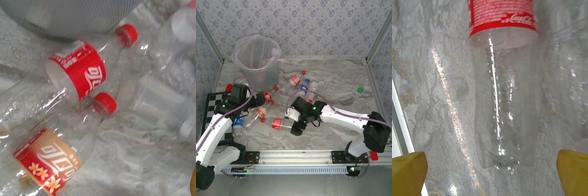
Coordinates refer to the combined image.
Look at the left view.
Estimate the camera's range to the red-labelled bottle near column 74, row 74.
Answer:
It's roughly 9.0in from the lens.
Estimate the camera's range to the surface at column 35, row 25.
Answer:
It's roughly 11.3in from the lens.
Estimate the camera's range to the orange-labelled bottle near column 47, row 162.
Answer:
It's roughly 7.8in from the lens.
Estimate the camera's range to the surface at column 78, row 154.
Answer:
It's roughly 8.8in from the lens.
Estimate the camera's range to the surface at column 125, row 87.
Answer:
It's roughly 11.9in from the lens.
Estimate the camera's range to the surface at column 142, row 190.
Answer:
It's roughly 11.7in from the lens.
